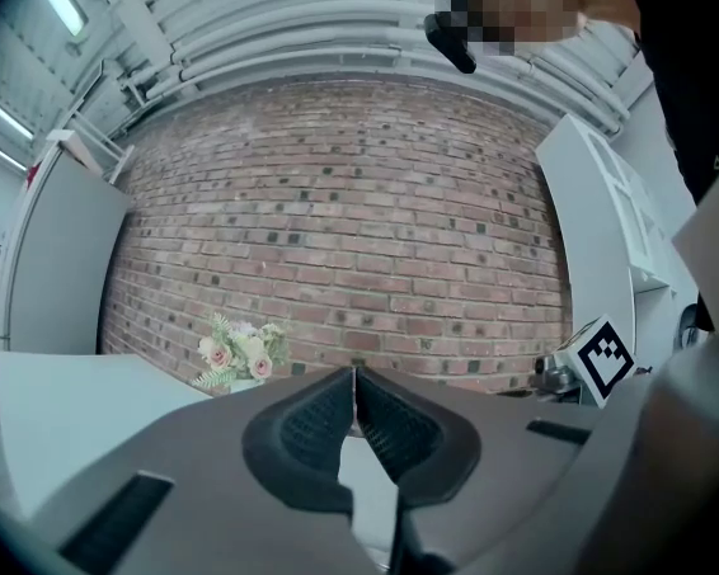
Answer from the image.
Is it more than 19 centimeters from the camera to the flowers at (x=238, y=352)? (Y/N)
Y

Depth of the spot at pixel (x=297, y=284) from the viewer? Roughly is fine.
~60 centimeters

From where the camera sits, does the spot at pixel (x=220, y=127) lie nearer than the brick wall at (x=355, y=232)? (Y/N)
N

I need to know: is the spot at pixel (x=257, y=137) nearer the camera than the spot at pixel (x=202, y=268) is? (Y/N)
N

